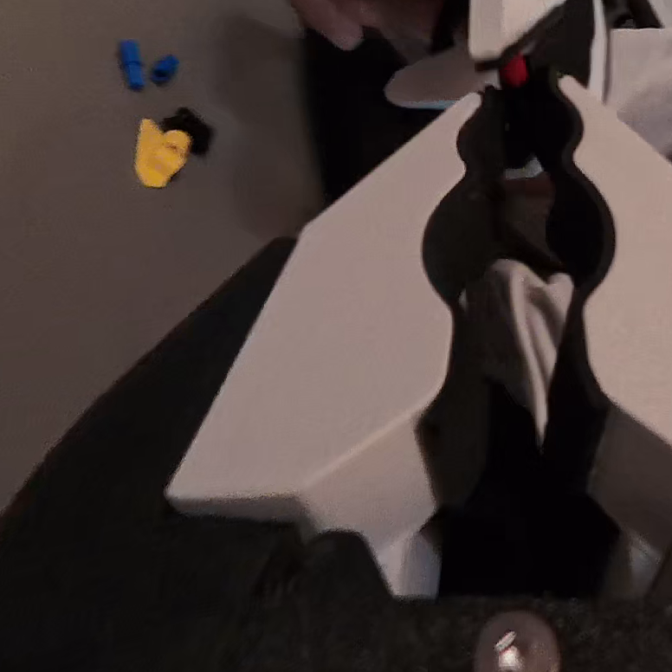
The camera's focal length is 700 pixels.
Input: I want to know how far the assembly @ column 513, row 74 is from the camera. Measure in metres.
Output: About 0.121 metres.
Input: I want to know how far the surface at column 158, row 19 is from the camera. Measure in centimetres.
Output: About 26.0 centimetres.
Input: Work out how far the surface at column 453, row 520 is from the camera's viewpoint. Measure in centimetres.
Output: About 23.1 centimetres.
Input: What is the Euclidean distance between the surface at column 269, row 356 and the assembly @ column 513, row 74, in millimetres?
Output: About 72 millimetres.
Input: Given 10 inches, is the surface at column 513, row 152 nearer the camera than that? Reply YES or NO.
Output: YES.
